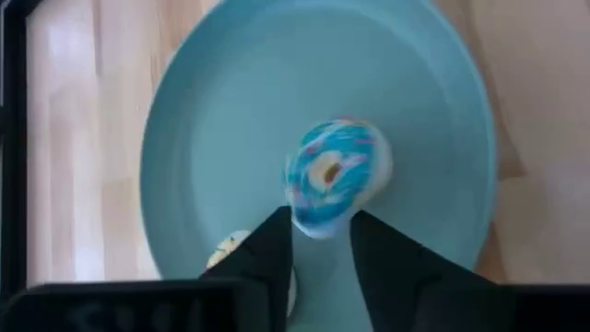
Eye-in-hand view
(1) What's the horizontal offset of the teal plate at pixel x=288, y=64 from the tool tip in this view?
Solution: left by 15 mm
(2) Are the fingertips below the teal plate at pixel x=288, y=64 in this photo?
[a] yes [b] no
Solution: a
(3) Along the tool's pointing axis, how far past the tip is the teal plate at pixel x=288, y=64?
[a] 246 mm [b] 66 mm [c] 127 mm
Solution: b
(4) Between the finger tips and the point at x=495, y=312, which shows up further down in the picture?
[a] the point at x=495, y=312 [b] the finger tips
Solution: a
